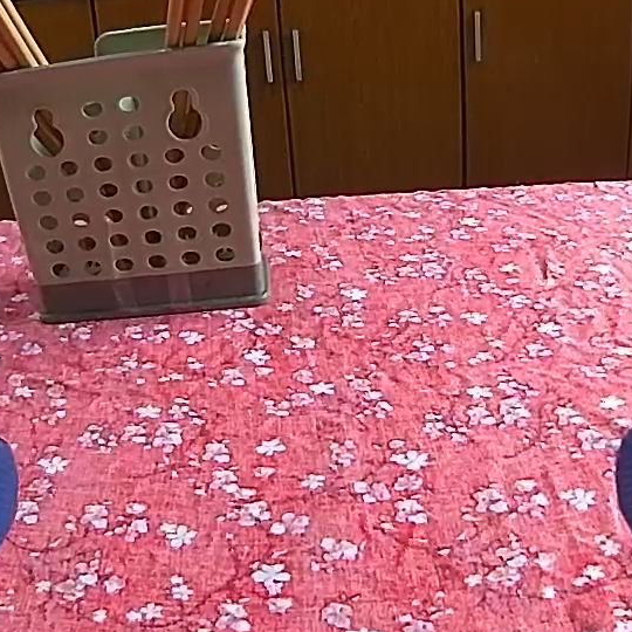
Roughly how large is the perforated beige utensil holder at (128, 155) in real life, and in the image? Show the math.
Real size ≈ 15.6 cm
Edges: (109, 33), (138, 313)
Size in the image = √((138 - 109)² + (313 - 33)²) = 281 px
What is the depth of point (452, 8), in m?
1.454
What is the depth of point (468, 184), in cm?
162.6
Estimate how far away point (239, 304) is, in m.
0.390
